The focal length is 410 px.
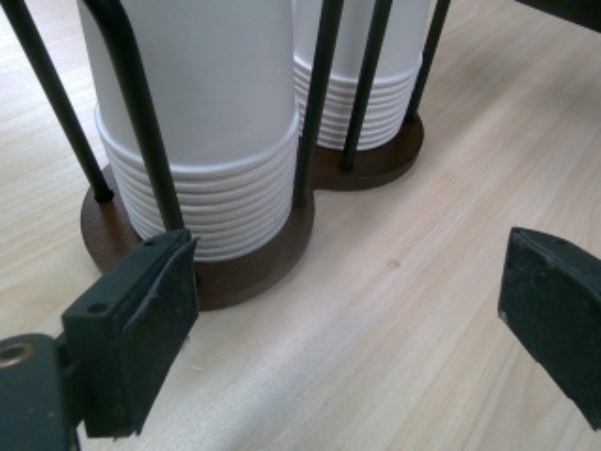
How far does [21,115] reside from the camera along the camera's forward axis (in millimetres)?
240

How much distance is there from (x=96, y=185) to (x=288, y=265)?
0.305ft

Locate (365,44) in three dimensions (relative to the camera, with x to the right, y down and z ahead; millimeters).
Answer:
(29, -82, 183)

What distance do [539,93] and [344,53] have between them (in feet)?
0.69

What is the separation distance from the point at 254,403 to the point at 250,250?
0.06m

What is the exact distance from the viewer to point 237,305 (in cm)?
17.5

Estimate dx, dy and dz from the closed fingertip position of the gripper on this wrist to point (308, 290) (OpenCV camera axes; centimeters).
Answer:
(-0.8, 2.1, 6.9)

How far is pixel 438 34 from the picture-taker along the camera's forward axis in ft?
0.69

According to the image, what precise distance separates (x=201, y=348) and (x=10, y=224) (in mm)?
112

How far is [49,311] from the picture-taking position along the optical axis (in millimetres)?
166

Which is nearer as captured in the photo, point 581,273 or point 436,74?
point 581,273

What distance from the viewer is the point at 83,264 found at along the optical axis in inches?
7.12

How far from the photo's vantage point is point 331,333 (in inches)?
6.69

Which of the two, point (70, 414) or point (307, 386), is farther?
point (307, 386)

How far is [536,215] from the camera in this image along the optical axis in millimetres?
226

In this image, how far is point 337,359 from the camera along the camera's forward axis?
0.16 metres

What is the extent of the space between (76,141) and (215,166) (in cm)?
7.0

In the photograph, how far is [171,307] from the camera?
0.284 ft

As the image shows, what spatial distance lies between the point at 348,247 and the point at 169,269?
12.5 cm

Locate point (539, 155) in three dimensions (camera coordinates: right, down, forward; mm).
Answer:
(157, -46, 262)

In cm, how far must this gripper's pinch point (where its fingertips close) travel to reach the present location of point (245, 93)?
5.6

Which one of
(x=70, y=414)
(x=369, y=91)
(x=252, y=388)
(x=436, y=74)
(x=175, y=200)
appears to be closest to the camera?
(x=70, y=414)

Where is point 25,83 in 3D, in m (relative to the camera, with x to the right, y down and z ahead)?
(-0.175, -0.090, 0.260)

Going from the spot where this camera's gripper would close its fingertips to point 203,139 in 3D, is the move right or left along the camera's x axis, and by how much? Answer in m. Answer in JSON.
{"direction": "left", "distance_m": 0.042}

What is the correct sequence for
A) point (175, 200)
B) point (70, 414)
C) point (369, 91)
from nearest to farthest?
point (70, 414) → point (175, 200) → point (369, 91)

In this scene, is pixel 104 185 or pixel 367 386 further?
pixel 104 185

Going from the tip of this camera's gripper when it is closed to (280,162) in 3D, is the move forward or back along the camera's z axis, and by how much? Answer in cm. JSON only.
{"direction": "forward", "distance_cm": 4.1}
